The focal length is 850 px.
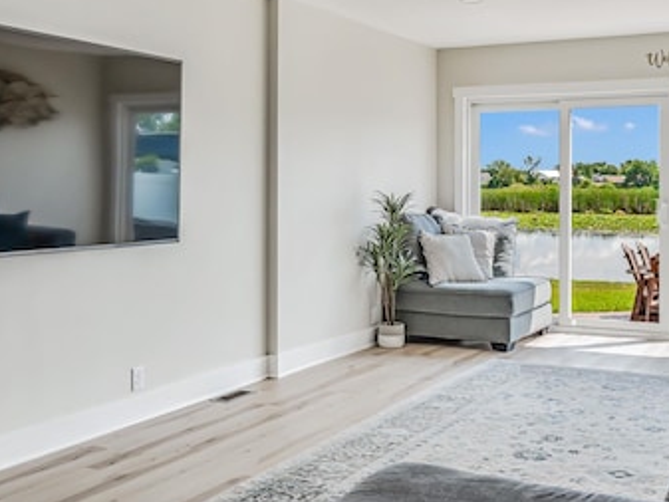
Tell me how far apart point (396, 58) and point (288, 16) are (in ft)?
5.17

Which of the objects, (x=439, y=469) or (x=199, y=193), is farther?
(x=199, y=193)

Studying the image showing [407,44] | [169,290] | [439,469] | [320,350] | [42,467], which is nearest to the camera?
[439,469]

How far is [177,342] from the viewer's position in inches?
191

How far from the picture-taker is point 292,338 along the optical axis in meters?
5.67

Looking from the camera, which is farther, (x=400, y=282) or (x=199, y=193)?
(x=400, y=282)

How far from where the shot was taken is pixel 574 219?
7114 millimetres

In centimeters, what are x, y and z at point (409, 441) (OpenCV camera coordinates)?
(36, 89, 406)

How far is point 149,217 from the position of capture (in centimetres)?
447

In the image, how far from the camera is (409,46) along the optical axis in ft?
23.1

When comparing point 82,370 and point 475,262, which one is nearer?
point 82,370

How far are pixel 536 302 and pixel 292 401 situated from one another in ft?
8.68

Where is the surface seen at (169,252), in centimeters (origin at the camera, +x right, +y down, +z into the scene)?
(-89, 0, 476)

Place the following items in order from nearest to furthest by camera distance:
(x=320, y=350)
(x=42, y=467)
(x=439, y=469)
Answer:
(x=439, y=469), (x=42, y=467), (x=320, y=350)

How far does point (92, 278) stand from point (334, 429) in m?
1.40

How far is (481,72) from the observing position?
7.30 m

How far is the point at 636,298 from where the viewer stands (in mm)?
6865

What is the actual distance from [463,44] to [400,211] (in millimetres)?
1708

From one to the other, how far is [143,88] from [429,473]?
115 inches

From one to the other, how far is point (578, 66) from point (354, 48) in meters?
1.99

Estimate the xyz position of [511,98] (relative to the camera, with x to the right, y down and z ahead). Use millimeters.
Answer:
(1544, -1336, 7233)

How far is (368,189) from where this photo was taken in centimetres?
648

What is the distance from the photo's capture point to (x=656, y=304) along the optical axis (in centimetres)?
679
